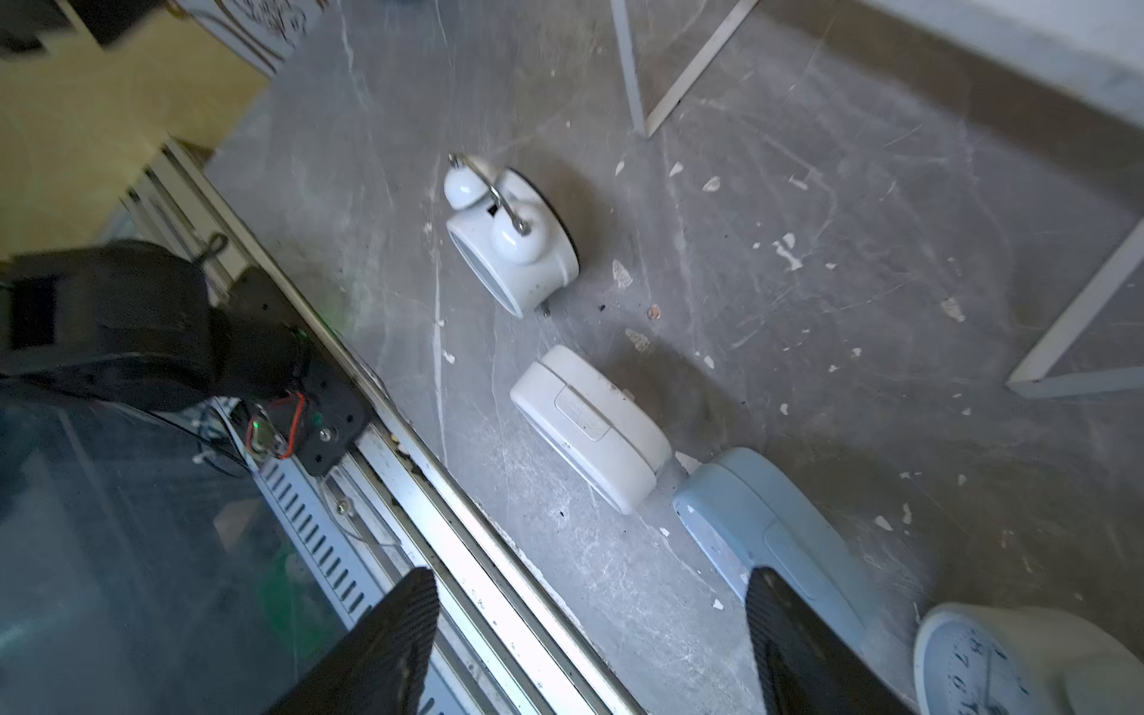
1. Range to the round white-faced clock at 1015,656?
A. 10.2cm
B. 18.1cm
B. 18.1cm
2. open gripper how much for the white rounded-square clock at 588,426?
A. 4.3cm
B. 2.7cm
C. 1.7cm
A. 4.3cm
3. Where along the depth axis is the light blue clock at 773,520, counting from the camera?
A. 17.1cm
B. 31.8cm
A. 17.1cm
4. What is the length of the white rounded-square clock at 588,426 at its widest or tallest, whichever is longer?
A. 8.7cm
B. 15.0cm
A. 8.7cm
